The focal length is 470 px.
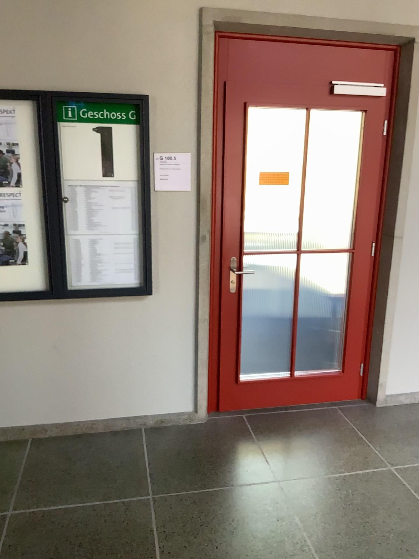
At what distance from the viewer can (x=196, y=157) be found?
2.75 m

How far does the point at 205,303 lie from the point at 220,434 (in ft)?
2.70

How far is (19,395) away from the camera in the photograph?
2.83 m

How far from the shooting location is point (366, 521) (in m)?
2.22

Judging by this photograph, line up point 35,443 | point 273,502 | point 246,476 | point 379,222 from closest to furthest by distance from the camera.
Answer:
point 273,502, point 246,476, point 35,443, point 379,222

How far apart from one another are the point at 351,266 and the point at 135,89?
1.76 metres

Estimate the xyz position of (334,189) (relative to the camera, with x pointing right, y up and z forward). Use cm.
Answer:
(81, 54, 303)

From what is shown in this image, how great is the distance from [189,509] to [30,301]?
143cm

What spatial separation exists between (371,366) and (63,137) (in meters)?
2.52

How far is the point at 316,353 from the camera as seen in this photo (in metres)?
3.23

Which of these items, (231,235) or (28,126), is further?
(231,235)

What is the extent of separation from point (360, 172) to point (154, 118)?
1.36m

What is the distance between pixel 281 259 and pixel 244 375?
2.70ft

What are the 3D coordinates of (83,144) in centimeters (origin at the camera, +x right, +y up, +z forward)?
(-69, 71, 257)

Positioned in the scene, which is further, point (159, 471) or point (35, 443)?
point (35, 443)

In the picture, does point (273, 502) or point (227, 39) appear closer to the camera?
point (273, 502)

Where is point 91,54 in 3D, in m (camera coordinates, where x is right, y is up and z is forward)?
(-0.62, 1.16, 2.48)

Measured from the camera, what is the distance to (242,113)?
2.77m

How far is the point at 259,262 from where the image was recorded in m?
2.98

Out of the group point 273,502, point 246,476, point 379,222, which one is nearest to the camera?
point 273,502

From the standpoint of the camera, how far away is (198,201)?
9.25 feet

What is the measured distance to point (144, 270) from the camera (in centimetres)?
279

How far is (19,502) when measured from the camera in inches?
90.6
